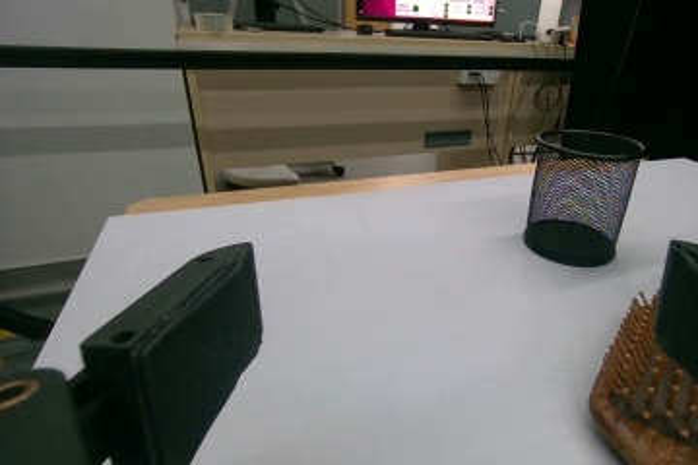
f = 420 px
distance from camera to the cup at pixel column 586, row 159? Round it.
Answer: About 13 in.
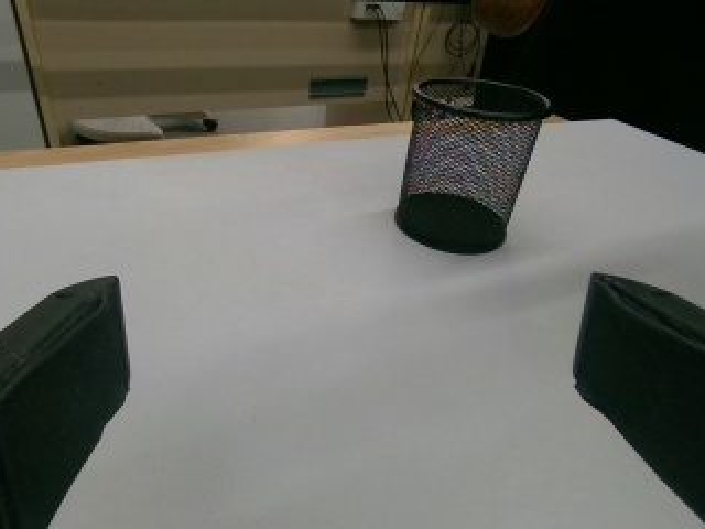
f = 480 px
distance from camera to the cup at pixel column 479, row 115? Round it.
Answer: About 11 in.
